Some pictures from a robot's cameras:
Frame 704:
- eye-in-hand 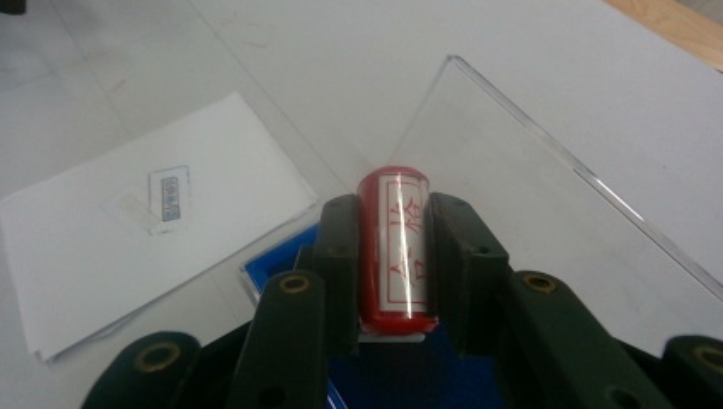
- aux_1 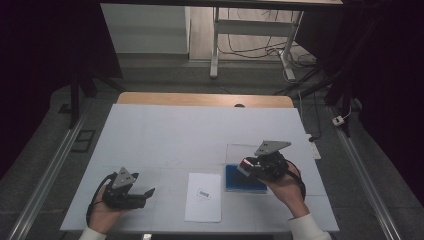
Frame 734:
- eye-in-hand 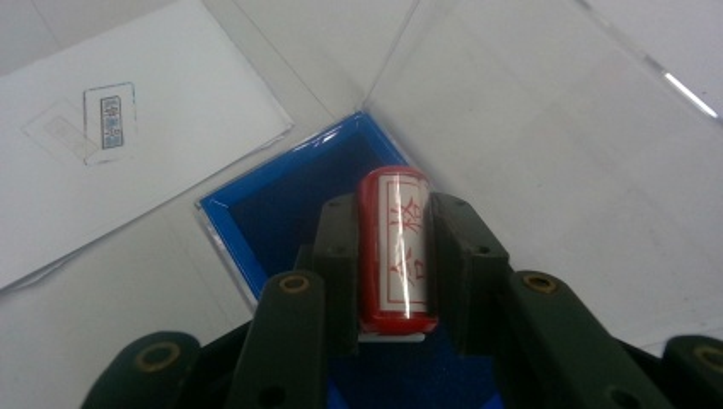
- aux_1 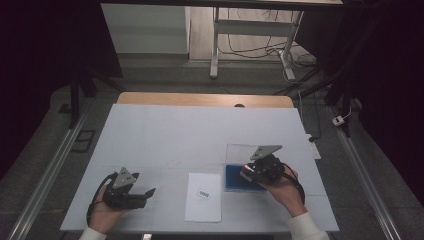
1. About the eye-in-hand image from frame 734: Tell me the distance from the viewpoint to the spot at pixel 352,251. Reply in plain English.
From the lens, the spot at pixel 352,251 is about 7.8 centimeters away.
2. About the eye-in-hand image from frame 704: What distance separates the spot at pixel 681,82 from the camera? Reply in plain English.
The spot at pixel 681,82 lies at roughly 28.6 centimeters from the camera.
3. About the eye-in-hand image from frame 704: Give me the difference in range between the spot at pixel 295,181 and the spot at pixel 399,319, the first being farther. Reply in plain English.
How much farther the spot at pixel 295,181 is than the spot at pixel 399,319 from the camera: 14.3 centimeters.
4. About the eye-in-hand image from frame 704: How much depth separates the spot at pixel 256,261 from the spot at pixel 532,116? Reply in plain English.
Seen from the camera, the spot at pixel 532,116 lies further off than the spot at pixel 256,261 by about 7.8 centimeters.
